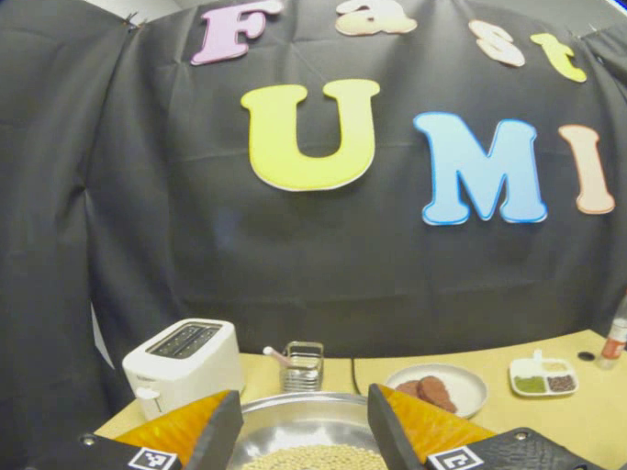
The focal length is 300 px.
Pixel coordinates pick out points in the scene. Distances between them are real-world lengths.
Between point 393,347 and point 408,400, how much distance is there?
64.9 cm

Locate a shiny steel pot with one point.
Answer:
(307, 427)

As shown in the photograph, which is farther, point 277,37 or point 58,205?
point 277,37

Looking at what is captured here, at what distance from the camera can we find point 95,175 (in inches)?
28.55

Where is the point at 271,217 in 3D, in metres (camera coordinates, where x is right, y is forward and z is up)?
(-0.101, 0.697, 0.049)

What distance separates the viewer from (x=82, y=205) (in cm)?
67.9

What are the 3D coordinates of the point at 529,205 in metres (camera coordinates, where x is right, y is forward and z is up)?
(0.576, 0.629, 0.099)

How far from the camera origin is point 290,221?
695mm

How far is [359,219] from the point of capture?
2.234 feet

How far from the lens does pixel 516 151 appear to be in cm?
62.5

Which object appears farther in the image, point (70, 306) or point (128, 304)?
point (128, 304)

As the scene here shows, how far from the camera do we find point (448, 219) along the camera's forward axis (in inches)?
26.08

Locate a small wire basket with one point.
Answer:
(303, 364)

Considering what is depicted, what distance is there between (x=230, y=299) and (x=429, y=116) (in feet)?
2.42

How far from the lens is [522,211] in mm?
633

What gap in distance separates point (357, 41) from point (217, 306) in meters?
0.93

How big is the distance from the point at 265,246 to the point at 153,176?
39.5cm

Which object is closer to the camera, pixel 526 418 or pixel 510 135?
pixel 526 418

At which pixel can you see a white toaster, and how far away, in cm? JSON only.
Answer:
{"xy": [183, 363], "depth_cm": 37.3}

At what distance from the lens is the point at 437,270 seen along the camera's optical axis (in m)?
0.67
